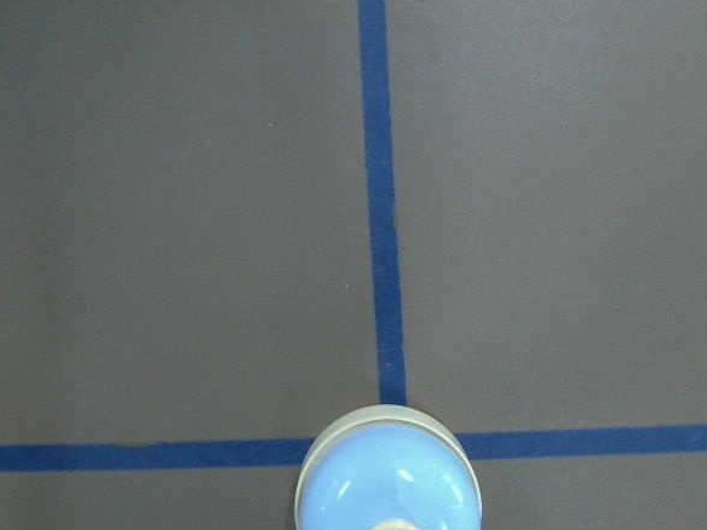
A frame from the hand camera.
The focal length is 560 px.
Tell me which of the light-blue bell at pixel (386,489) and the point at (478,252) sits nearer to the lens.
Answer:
the light-blue bell at pixel (386,489)
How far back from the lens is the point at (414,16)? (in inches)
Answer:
8.0 in
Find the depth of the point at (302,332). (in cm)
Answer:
20.6 cm
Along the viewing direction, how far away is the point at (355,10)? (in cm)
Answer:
20.5 cm
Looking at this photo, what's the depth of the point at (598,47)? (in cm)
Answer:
20.3 cm
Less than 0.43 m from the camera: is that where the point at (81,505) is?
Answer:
yes
